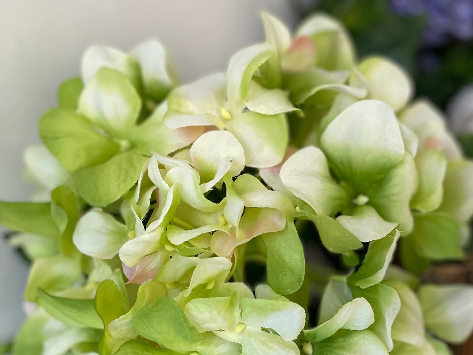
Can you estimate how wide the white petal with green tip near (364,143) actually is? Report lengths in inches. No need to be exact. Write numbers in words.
one inch
